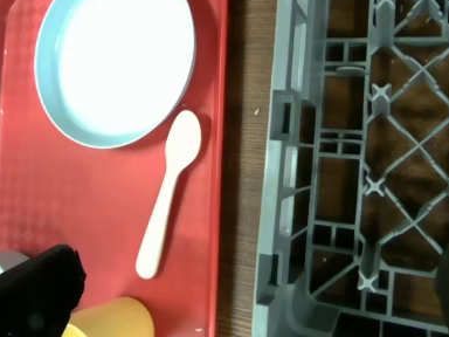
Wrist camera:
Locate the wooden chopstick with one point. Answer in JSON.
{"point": null}
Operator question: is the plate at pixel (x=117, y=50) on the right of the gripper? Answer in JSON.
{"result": false}
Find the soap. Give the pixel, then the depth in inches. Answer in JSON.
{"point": null, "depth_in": null}
